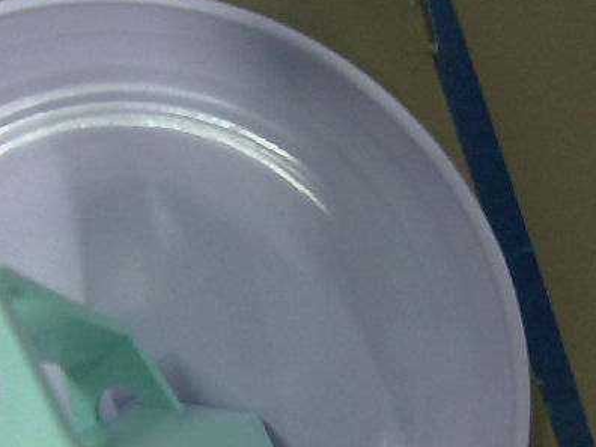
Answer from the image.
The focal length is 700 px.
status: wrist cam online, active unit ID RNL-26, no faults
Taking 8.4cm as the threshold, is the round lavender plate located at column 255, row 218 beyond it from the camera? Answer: Yes
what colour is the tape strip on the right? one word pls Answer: Blue
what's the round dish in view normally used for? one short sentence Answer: It's normally used for serving or holding food.
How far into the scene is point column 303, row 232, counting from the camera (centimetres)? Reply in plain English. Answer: Maybe 18.6cm.
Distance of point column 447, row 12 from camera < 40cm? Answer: Yes
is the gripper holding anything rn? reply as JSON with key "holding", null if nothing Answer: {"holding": null}
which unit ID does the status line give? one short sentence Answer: The active unit ID is RNL-26.
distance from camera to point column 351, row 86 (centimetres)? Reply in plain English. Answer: I'd say 17.2cm.
